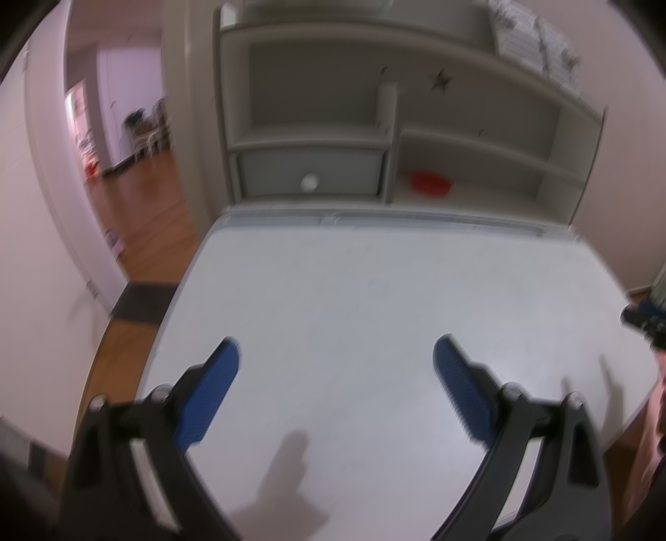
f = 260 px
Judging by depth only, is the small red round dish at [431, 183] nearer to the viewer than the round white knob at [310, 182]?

No

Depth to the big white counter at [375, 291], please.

Around 26.6 cm.

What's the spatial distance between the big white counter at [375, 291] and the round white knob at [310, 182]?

My estimate is 20.7 cm.

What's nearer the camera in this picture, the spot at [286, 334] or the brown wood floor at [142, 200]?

Looks like the spot at [286, 334].

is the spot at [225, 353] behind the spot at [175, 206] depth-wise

No

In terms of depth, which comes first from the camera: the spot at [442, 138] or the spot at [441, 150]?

That would be the spot at [442, 138].

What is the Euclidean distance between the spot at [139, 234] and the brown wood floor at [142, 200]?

Looks like 75.1 cm.

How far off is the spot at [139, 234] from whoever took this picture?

About 152.9 cm.

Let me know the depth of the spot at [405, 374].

19.7 cm or so.

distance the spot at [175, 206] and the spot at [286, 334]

About 212.2 cm, straight-line.

